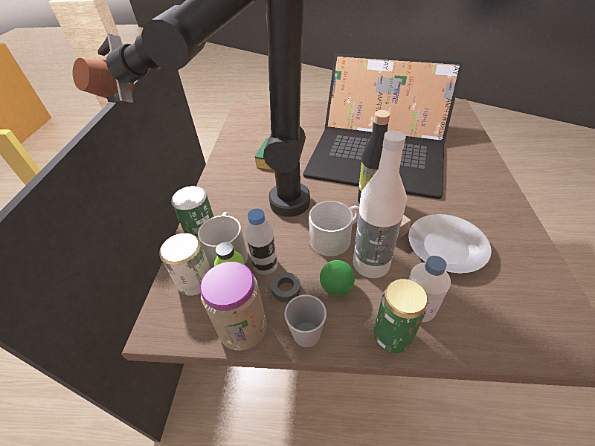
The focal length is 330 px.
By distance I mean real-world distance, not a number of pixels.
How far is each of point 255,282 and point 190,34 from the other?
1.330 ft

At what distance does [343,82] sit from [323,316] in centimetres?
74.2

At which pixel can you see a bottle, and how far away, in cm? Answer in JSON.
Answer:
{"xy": [381, 211], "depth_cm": 53.3}

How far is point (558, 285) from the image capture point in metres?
0.634

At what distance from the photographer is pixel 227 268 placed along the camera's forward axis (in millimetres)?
513

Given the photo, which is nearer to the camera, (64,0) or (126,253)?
(126,253)

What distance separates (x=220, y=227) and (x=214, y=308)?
254 mm

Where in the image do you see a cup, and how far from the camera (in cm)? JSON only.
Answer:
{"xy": [306, 319], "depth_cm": 59.4}

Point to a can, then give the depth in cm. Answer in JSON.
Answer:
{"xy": [192, 208], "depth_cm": 67.7}

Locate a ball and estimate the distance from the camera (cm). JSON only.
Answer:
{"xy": [337, 277], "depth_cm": 59.7}

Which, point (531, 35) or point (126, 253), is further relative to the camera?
point (531, 35)

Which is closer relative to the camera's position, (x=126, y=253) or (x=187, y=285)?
(x=187, y=285)

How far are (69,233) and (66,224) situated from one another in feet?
0.068

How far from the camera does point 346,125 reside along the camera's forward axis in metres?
1.024

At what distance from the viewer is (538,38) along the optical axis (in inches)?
85.02

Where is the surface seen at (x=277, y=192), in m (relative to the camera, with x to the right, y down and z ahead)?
(-0.050, -0.074, 0.808)

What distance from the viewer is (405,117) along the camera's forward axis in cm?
97.2

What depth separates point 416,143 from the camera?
0.967 meters

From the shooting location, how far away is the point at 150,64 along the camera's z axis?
57.8 cm

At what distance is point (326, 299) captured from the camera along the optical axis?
2.083 feet

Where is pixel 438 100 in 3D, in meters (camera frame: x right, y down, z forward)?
(0.400, -0.347, 0.937)
